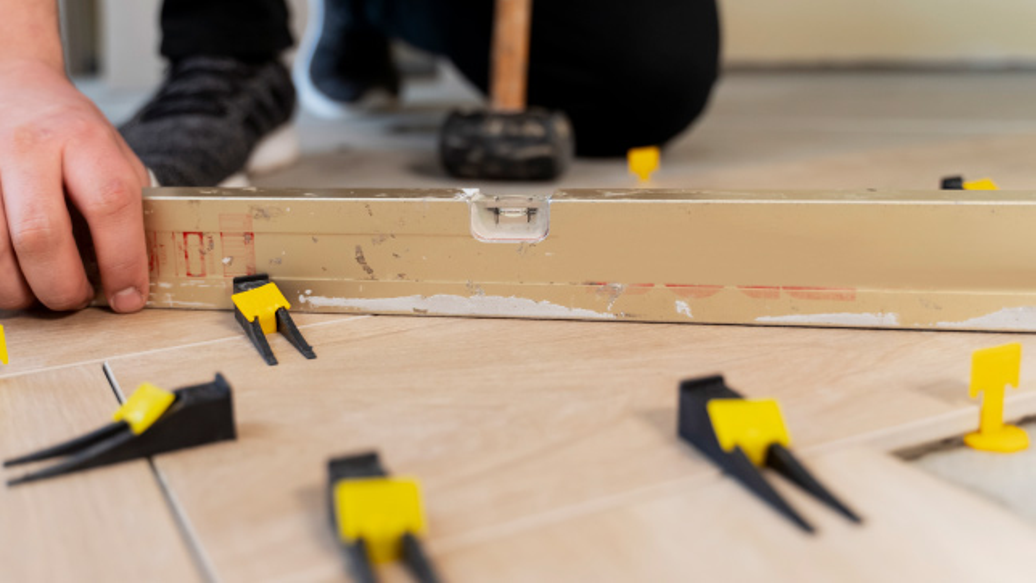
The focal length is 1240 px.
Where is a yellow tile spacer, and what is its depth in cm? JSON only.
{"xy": [994, 398], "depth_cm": 44.4}
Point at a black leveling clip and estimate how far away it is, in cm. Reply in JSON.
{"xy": [143, 429], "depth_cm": 42.4}
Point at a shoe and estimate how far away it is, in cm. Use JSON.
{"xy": [216, 123], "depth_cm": 80.2}
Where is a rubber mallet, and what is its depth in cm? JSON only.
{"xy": [509, 110], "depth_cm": 90.7}
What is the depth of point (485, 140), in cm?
88.6
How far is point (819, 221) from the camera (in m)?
0.522
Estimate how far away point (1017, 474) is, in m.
0.424
